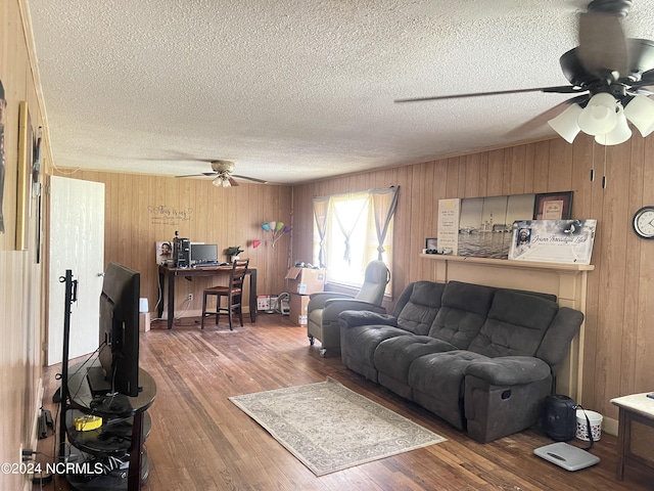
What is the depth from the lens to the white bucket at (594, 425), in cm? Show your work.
Edges: (586, 409), (586, 441)
Real span across the line of sight ≈ 22.4 cm
Span in pixels = 441 - 409 = 32 px
Focal length ≈ 460 px
Depth = focal length × real span / span in pixels = 460 × 22.4 / 32 = 322.0 cm
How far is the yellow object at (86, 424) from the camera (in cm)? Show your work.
Edges: (73, 424), (102, 421)
Real span across the line of sight ≈ 15.0 cm
Span in pixels = √((102 - 73)² + (424 - 421)²) = 29 px
Depth = focal length × real span / span in pixels = 460 × 15.0 / 29 = 237.9 cm
